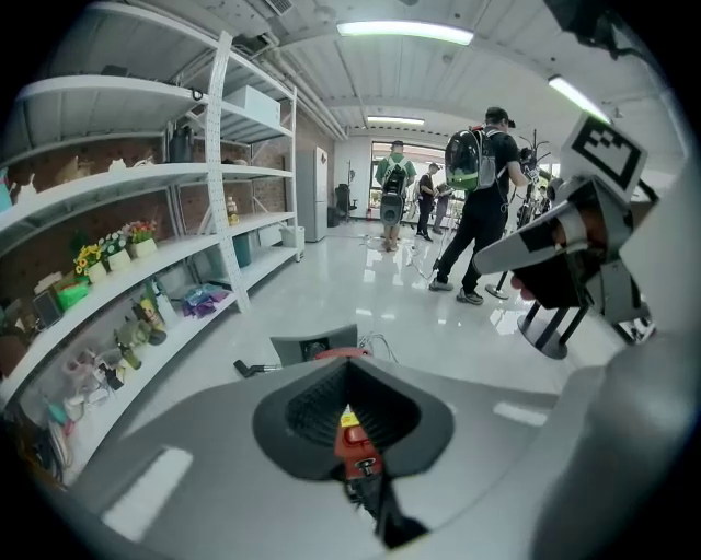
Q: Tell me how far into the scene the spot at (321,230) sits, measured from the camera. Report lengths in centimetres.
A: Maybe 275.8cm.
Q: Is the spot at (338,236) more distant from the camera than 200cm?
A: Yes
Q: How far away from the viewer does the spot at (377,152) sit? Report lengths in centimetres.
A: Somewhere near 421.5cm.
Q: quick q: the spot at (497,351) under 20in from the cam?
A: No
